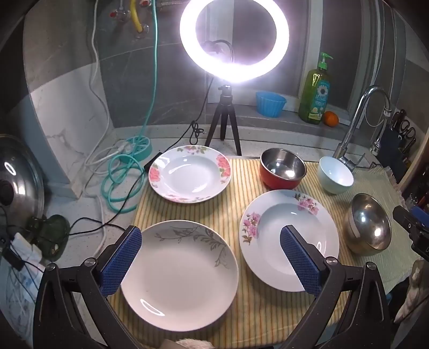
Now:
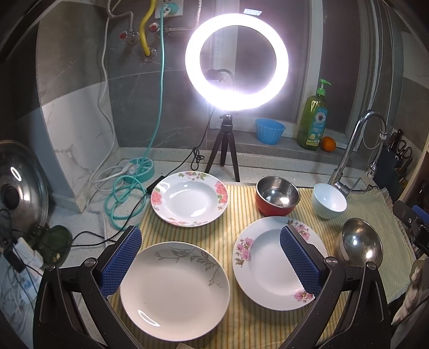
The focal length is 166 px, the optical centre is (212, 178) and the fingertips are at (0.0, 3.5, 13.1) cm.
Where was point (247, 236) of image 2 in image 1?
[254, 211]
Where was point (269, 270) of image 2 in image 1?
[278, 247]
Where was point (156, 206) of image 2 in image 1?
[154, 183]
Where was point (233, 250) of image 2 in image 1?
[239, 227]
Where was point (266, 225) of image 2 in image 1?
[273, 199]
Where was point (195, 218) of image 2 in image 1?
[196, 193]
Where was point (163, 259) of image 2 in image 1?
[164, 240]
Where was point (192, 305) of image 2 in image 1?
[198, 290]
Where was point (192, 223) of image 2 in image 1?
[194, 199]
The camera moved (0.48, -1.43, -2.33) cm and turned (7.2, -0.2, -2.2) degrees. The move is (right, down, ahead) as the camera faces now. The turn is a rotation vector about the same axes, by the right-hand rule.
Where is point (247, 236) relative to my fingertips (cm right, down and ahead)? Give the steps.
Same point in image 1: (254, 211)
Lens distortion: small
Without the rotation = (254, 211) rotated by (-7.2, 0.2, 2.2) degrees = (254, 235)
Shift in x = 254 − 247 = 7 px, too small to triangulate
Estimated depth ≈ 29.4 cm
Right of the camera ≈ 6.8 cm
Down from the camera ≈ 11.0 cm
Offset = (right, down, depth) − fingertips = (6.8, 11.0, 29.4) − (0.0, 3.5, 13.1) = (6.8, 7.5, 16.3) cm
Would closing now pinch that exact spot? no
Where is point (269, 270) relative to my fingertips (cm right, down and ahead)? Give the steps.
Same point in image 1: (278, 247)
Lens distortion: too large to triangulate
Estimated depth ≈ 25.6 cm
Right of the camera ≈ 10.5 cm
Down from the camera ≈ 16.8 cm
Offset = (right, down, depth) − fingertips = (10.5, 16.8, 25.6) − (0.0, 3.5, 13.1) = (10.5, 13.3, 12.5) cm
Would closing now pinch that exact spot? no
